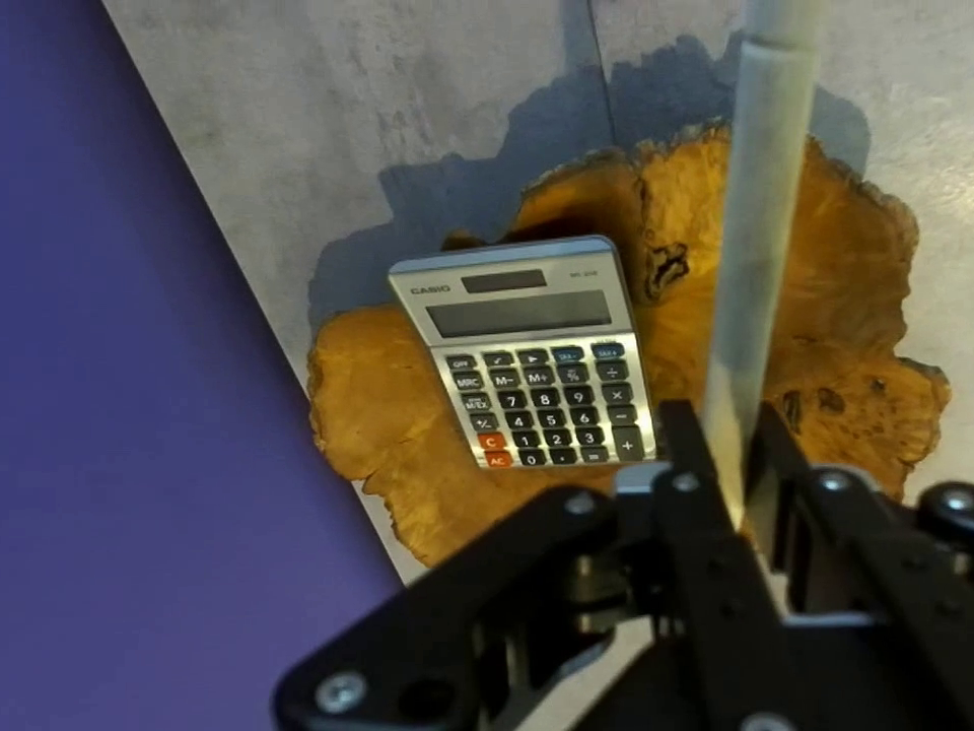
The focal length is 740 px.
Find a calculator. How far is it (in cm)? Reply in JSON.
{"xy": [516, 306], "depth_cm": 31.6}
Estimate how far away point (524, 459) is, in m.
0.388
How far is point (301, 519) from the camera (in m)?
0.470
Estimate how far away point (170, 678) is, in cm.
39.4
